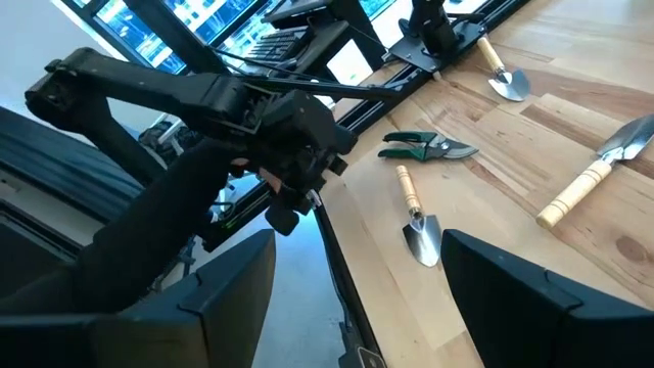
Q: Distance from the end of the fingers to the wooden-handled trowel @ <421, 231>, please.
A: around 33.5 cm
